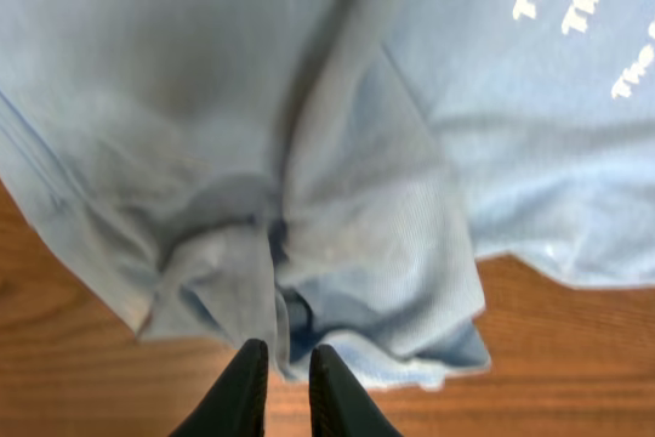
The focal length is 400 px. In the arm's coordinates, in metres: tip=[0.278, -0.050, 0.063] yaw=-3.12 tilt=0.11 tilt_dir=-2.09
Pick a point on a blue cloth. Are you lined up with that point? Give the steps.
Blue cloth: pixel (269, 159)
Where the gripper would land: (280, 248)
Offset right in the image ≈ -0.003 m
Offset up in the image ≈ 0.034 m
Image right, in the arm's axes = (cos(yaw), sin(yaw)) = (cos(-3.12), sin(-3.12)) = (-1.000, -0.022)
Image up, in the arm's axes = (-sin(yaw), cos(yaw)) = (0.022, -1.000)
Move = offset right * image right + offset up * image up = -0.003 * (-1.000, -0.022) + 0.034 * (0.022, -1.000) = (0.004, -0.034) m
Goal = tip + move = (0.278, -0.050) + (0.004, -0.034) = (0.282, -0.084) m
Distance to move = sqrt(0.004^2 + (-0.034)^2) = 0.034 m
Lined up (within 0.02 m)? 0.034 >= 0.02, so no
